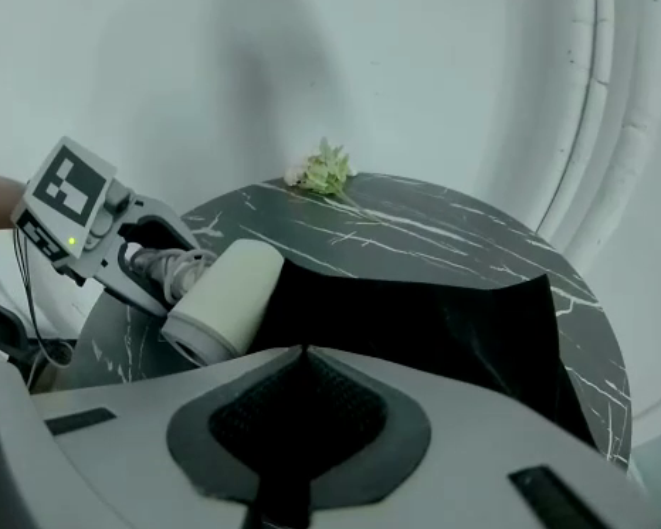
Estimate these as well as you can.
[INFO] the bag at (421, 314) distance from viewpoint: 218 mm
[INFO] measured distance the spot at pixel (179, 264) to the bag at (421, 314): 263 mm
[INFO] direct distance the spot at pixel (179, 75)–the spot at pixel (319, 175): 396 mm
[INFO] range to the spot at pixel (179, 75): 293 mm
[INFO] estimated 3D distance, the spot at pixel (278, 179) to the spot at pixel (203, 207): 207 mm
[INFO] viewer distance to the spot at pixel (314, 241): 319 mm
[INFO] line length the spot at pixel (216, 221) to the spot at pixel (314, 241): 197 mm
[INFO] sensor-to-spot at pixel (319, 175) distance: 446 mm
